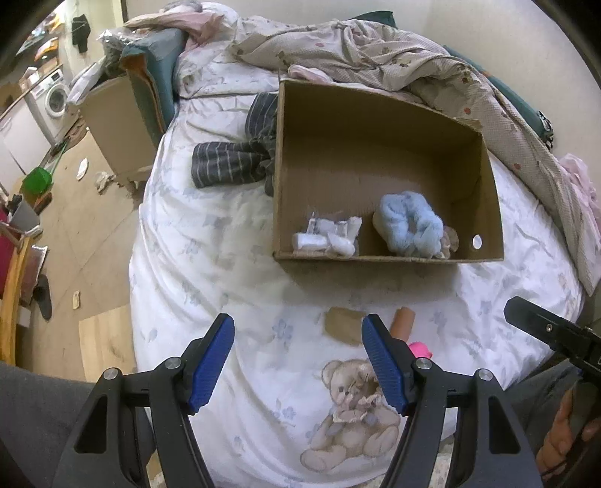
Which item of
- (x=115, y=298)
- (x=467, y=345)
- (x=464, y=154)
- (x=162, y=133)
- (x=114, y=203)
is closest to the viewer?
(x=467, y=345)

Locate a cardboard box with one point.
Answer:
(376, 256)

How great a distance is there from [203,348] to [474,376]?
4.34 inches

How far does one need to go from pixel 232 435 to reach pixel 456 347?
290 millimetres

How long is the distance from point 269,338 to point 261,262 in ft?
0.287

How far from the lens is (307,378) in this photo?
0.214m

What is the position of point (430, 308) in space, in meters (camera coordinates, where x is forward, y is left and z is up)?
(0.263, -0.174, -0.070)

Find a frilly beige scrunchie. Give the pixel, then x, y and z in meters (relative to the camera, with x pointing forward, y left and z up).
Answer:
[361,387], at (0.199, -0.063, -0.132)

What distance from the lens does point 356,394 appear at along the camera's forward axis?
199mm

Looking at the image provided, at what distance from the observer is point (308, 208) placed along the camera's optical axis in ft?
0.940

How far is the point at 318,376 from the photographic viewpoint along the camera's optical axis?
216 mm

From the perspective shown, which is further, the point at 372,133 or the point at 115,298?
the point at 115,298

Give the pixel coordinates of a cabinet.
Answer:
(117,124)

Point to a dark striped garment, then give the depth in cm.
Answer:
[233, 161], 31.2 cm

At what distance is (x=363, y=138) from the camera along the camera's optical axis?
0.295 metres

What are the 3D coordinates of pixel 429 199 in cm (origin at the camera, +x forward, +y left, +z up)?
(30.7, -20.1, 8.5)

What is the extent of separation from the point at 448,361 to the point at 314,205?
270 mm

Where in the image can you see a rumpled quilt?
(394, 64)

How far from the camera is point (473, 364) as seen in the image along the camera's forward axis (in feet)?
0.730

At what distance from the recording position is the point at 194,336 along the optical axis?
0.728 feet

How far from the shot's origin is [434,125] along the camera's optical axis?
0.233m

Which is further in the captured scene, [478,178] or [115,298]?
[115,298]
